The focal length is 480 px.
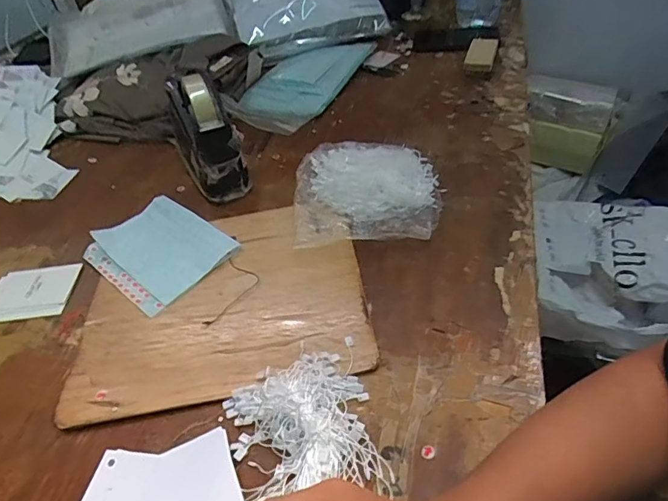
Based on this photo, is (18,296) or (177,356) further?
(18,296)

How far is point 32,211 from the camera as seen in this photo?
669mm

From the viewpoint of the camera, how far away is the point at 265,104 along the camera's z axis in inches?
30.11

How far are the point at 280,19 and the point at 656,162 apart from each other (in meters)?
0.849

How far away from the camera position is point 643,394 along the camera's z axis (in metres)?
0.319

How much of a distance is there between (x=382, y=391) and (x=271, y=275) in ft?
0.587

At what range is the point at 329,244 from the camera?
0.519 meters

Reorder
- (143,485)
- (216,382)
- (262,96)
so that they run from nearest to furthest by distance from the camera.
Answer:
(143,485), (216,382), (262,96)

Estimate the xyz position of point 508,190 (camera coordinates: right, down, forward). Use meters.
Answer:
(0.213, -0.073, 0.572)

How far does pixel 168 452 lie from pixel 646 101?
1.270 m

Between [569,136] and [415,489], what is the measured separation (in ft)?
3.367

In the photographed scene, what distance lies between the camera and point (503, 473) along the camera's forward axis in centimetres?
30.3

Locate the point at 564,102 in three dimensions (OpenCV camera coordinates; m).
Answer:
(0.547, -0.350, 1.110)

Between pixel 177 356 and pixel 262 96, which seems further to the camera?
pixel 262 96

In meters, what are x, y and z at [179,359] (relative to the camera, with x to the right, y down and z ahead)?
(-0.145, 0.103, 0.453)

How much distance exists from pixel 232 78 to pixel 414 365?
597 millimetres

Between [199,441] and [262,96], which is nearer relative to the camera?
[199,441]

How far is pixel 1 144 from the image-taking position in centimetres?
74.6

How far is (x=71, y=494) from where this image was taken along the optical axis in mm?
381

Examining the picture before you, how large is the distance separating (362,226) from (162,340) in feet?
0.770

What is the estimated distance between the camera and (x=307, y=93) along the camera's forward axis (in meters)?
0.782

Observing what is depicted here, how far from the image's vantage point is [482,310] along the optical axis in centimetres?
45.6

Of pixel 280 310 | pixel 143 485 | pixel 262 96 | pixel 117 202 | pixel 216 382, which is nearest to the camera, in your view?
pixel 143 485
